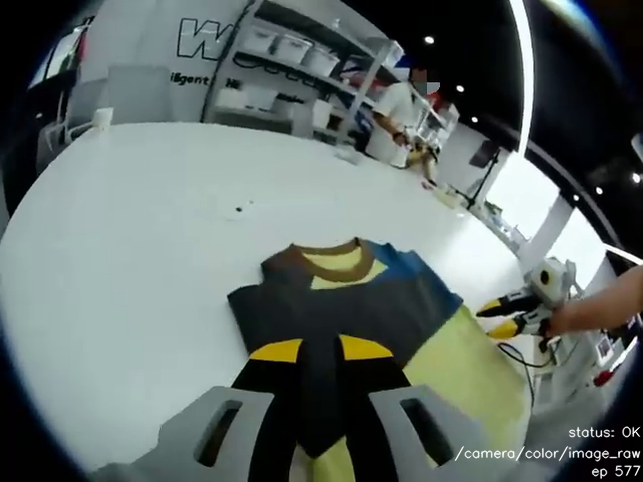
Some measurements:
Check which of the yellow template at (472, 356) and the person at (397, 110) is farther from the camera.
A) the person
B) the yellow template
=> A)
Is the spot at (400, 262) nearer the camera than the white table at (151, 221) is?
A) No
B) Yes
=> A)
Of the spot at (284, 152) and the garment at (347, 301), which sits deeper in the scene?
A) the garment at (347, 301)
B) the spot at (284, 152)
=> B)
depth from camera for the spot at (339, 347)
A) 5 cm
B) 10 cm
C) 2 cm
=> B)
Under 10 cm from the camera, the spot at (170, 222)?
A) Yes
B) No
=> B)
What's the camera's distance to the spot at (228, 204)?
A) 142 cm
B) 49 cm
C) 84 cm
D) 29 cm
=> D)
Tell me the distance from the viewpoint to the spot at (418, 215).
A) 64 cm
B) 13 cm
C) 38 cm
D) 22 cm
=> A)
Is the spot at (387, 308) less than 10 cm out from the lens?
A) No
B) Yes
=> A)
